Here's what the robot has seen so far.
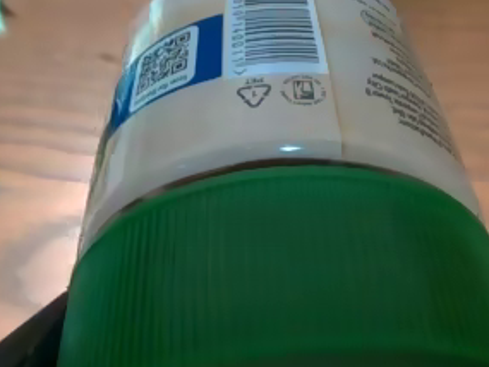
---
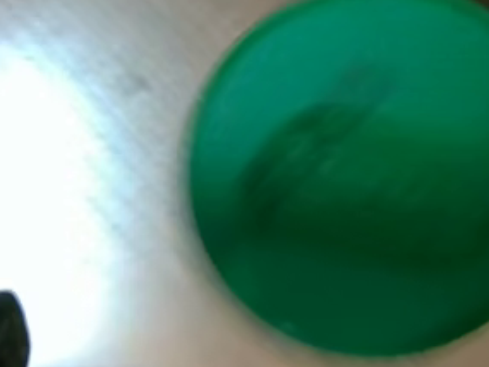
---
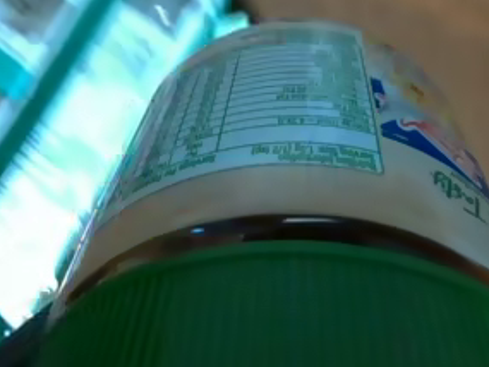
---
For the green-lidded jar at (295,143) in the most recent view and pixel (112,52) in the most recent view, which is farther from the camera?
pixel (112,52) in the most recent view

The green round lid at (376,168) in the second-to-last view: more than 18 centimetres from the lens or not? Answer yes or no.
no

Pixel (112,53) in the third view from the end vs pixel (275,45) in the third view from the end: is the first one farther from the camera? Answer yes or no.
yes

